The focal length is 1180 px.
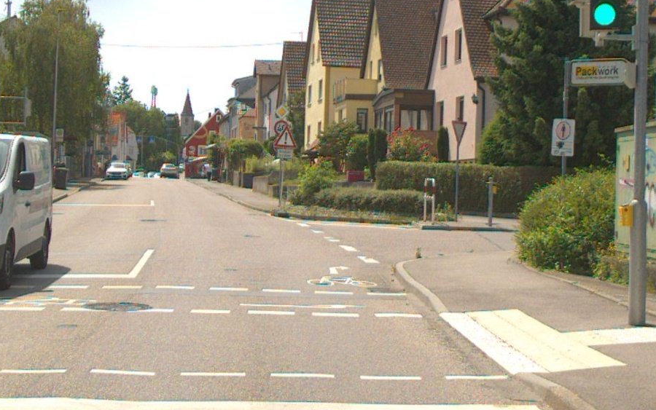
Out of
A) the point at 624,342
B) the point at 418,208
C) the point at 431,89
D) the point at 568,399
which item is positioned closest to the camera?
the point at 568,399

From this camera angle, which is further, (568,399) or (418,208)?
(418,208)

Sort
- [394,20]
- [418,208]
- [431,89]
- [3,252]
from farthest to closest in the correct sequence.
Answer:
[394,20] → [431,89] → [418,208] → [3,252]

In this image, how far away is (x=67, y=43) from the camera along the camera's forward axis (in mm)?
70113

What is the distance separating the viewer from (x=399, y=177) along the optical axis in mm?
43470

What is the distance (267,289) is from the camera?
16.1 meters

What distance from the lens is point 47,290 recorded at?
51.2 feet

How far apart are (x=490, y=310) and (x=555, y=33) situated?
2550 centimetres

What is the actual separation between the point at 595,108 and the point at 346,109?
3323 cm

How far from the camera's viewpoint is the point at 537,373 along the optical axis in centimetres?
937

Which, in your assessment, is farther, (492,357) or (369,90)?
(369,90)

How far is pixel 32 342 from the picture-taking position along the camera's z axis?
10.9m

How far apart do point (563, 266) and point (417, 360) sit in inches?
344

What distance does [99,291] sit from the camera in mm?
15474

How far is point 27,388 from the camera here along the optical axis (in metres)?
8.68

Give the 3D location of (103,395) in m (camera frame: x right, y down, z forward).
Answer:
(-1.59, 1.29, 8.35)

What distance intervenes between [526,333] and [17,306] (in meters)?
6.05

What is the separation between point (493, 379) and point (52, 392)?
3368 millimetres

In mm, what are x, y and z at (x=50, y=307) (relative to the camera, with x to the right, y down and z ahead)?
(-3242, 1146, 13678)

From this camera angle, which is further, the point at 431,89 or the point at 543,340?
the point at 431,89

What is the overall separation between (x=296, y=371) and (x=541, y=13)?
29000 mm

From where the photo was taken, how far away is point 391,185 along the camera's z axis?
144ft

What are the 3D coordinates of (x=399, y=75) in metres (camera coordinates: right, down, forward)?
(3.99, -6.87, 65.30)
